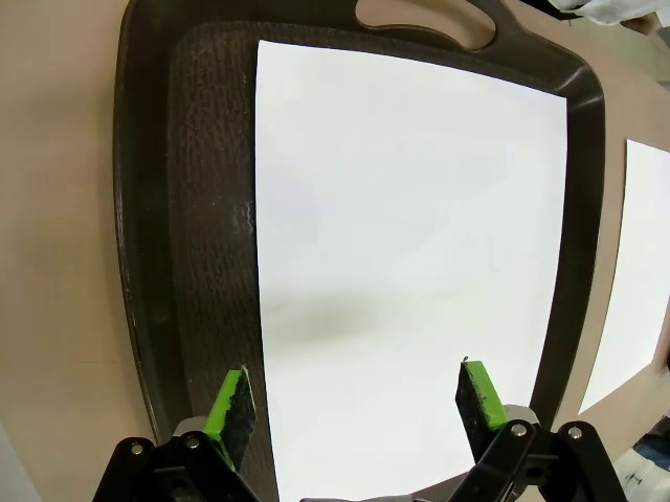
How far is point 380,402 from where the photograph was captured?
0.714ft

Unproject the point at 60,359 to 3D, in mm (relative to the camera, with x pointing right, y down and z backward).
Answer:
(-140, 53, -154)

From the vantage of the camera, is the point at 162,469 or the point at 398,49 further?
the point at 398,49

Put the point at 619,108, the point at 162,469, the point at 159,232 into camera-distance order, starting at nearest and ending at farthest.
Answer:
the point at 162,469 → the point at 159,232 → the point at 619,108

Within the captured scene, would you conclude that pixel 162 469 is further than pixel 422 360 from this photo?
No

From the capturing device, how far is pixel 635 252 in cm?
30.9

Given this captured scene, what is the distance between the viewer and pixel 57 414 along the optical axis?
0.515 feet

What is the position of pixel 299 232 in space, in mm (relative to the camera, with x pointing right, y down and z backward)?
(-16, -11, -175)

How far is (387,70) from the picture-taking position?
0.563ft

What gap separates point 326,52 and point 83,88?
114 mm

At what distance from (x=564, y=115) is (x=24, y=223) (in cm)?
32.8

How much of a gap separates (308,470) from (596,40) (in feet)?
1.308

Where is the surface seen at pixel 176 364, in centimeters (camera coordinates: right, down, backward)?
(-7.7, 5.3, -17.0)

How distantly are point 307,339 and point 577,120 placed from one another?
232 mm

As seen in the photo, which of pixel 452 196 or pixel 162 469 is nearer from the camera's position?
pixel 162 469

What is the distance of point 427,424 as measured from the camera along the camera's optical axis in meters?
0.239

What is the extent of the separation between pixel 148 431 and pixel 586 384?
40.6cm

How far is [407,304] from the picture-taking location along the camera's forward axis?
0.207 m

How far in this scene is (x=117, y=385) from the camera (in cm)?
16.8

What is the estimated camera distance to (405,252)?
19.8cm

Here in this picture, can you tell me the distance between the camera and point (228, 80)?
0.150 metres

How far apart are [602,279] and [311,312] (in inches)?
11.04

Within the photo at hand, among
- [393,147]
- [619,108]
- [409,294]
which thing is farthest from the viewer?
[619,108]
